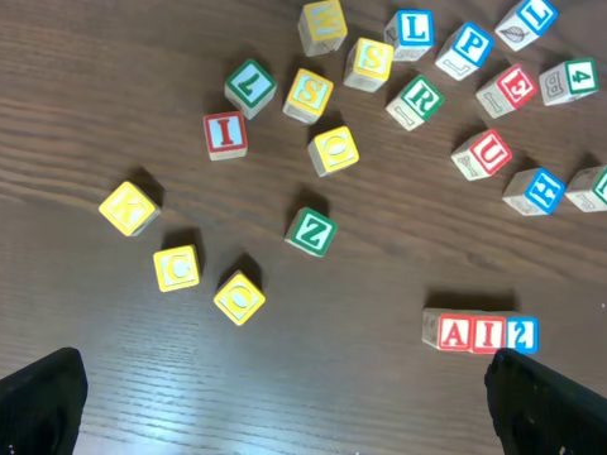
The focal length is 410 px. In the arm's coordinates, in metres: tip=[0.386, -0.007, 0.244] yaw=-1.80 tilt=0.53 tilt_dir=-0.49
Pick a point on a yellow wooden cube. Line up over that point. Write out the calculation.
Yellow wooden cube: pixel (238, 298)
Going straight down, the gripper lands at: (236, 285)
Offset right in the image ≈ 0.001 m
Offset up in the image ≈ -0.010 m
Image right, in the arm's axes = (cos(yaw), sin(yaw)) = (cos(-1.80), sin(-1.80)) = (-0.227, -0.974)
Image up, in the arm's axes = (-sin(yaw), cos(yaw)) = (0.974, -0.227)
Move = offset right · image right + offset up · image up = 0.001 · (-0.227, -0.974) + (-0.010) · (0.974, -0.227) = (-0.010, 0.001) m
New position = tip + move = (0.386, -0.007) + (-0.010, 0.001) = (0.376, -0.006) m
Length of the move = √((-0.010)² + 0.001²) = 0.010 m
Already lined up (within 0.02 m)? 0.010 < 0.02, so yes
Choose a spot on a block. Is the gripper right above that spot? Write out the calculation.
Block: pixel (129, 209)
Going straight down, the gripper lands at: (236, 285)
Offset right in the image ≈ -0.080 m
Offset up in the image ≈ 0.056 m
Image right, in the arm's axes = (cos(yaw), sin(yaw)) = (cos(-1.80), sin(-1.80)) = (-0.227, -0.974)
Image up, in the arm's axes = (-sin(yaw), cos(yaw)) = (0.974, -0.227)
Move = offset right · image right + offset up · image up = -0.080 · (-0.227, -0.974) + 0.056 · (0.974, -0.227) = (0.073, 0.065) m
New position = tip + move = (0.386, -0.007) + (0.073, 0.065) = (0.459, 0.058) m
Length of the move = √(0.073² + 0.065²) = 0.098 m
Lined up (within 0.02 m)? 0.098 ≥ 0.02, so no
